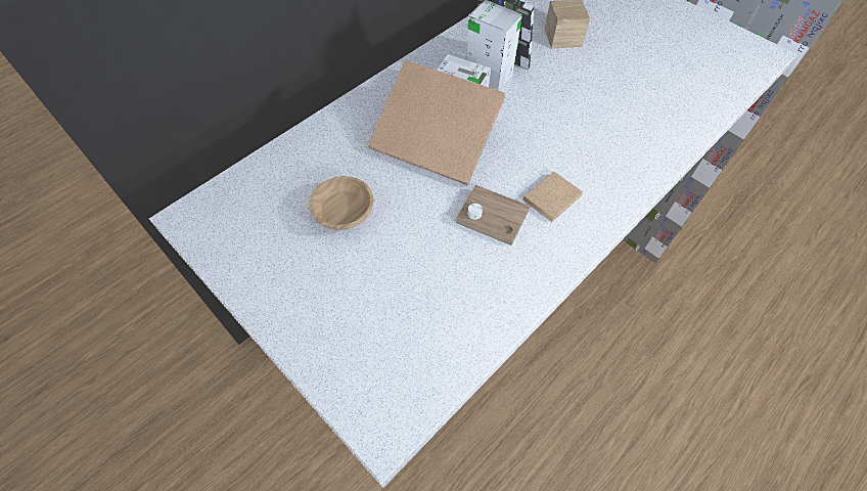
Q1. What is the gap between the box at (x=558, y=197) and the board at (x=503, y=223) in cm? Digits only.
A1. 1

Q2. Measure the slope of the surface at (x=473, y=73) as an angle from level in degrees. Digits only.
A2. 0

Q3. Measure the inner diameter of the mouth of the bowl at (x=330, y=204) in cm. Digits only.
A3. 8

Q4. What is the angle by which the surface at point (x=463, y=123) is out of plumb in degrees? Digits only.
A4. 63

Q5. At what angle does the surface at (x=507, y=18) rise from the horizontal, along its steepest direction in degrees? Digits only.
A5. 1

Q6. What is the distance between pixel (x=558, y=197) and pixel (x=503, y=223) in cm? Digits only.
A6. 10

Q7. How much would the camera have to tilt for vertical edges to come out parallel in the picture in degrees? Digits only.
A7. 58

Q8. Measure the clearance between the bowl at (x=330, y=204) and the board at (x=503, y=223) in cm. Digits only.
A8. 12

